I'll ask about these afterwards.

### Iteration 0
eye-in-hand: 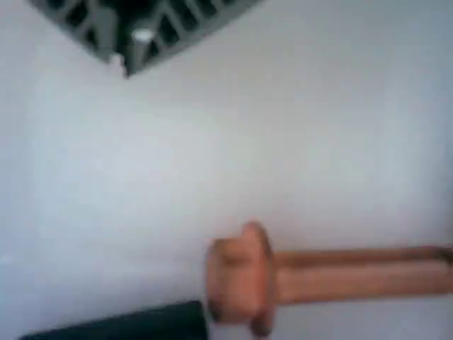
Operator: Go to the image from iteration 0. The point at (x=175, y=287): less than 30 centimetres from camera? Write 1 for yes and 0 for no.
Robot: 1

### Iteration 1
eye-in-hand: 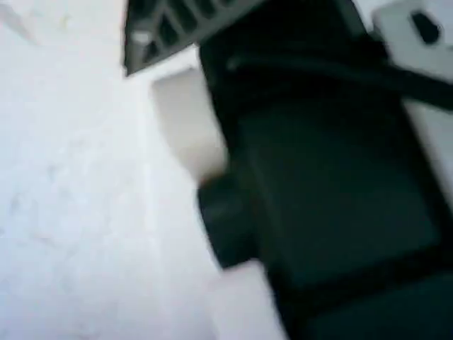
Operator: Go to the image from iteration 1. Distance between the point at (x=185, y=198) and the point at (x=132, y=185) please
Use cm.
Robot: approx. 3.9 centimetres
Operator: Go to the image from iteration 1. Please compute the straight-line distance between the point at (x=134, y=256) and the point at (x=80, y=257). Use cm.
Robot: approx. 4.0 centimetres
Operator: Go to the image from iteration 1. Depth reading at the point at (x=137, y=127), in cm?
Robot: approx. 21.9 centimetres
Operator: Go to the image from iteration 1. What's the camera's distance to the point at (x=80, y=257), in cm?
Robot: approx. 23.9 centimetres
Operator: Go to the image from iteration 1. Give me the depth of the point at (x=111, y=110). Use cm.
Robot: approx. 21.7 centimetres
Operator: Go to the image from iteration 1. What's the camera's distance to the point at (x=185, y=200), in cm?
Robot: approx. 22.9 centimetres
